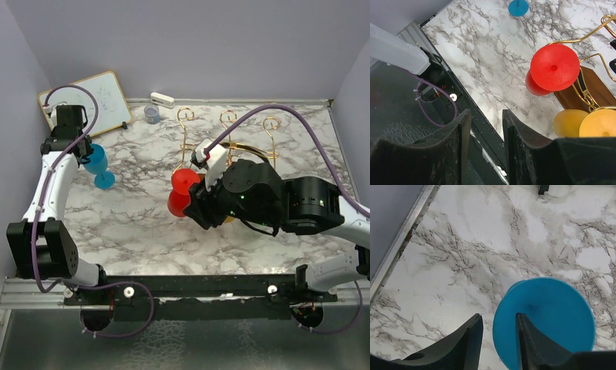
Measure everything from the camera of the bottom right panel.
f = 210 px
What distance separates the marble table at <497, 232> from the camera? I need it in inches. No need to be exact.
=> Somewhere near 13 in.
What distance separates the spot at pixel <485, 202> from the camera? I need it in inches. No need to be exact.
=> Somewhere near 13 in.
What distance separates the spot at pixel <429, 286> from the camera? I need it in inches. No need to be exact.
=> Somewhere near 13 in.
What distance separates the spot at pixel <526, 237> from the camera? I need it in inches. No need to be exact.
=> Somewhere near 13 in.
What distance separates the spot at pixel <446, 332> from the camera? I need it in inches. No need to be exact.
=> Somewhere near 13 in.
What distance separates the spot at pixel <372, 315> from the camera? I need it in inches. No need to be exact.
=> Somewhere near 13 in.
